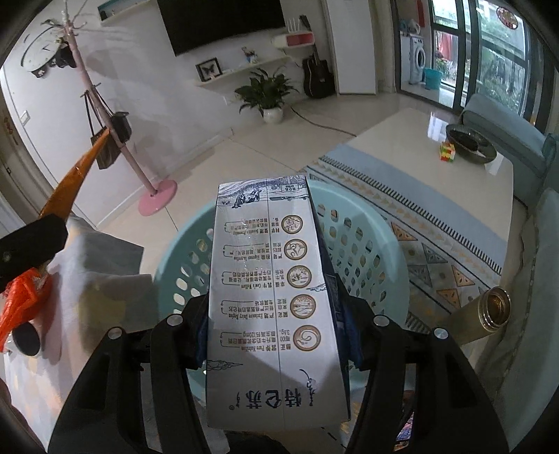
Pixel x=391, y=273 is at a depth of 17.8cm.
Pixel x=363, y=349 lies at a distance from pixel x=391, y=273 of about 13.6cm.
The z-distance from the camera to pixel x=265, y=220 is 11.6cm.
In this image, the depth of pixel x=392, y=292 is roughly 16.6cm.
